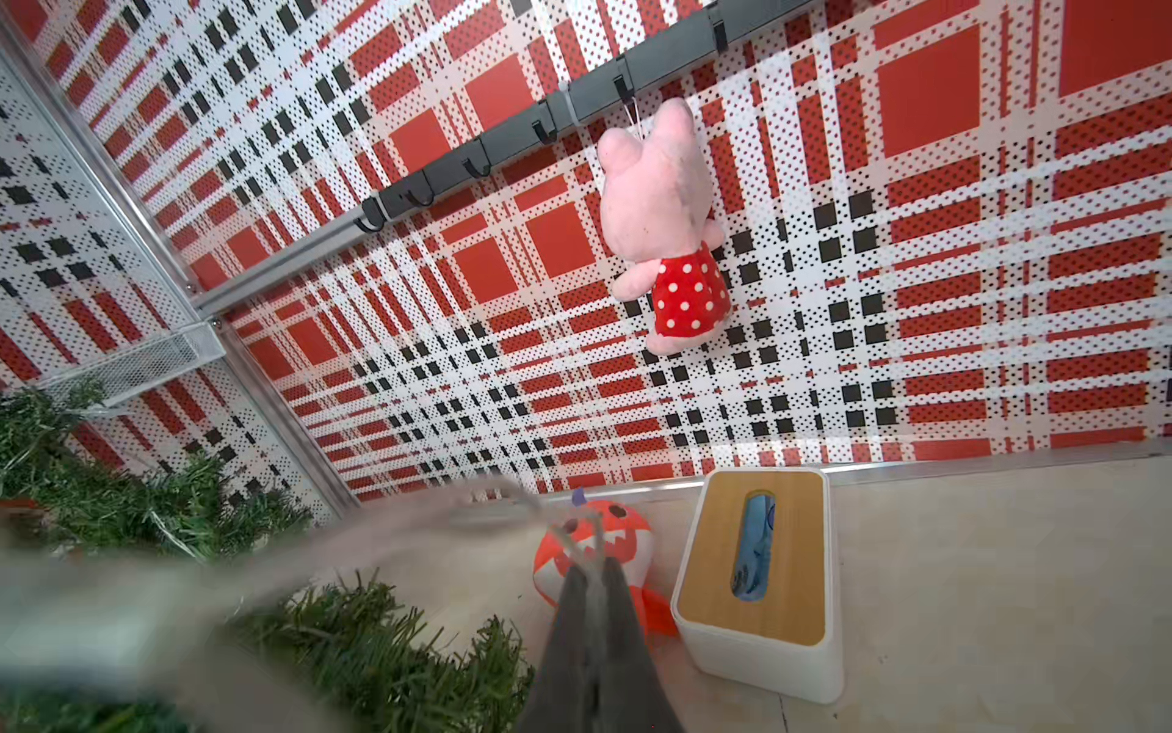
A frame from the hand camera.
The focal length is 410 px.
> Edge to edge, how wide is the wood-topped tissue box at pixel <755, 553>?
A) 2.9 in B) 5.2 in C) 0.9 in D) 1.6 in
B
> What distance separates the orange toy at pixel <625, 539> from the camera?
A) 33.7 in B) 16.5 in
B
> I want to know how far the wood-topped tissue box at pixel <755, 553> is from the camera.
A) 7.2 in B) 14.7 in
B
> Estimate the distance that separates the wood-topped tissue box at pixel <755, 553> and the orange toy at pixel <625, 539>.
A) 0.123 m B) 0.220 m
A
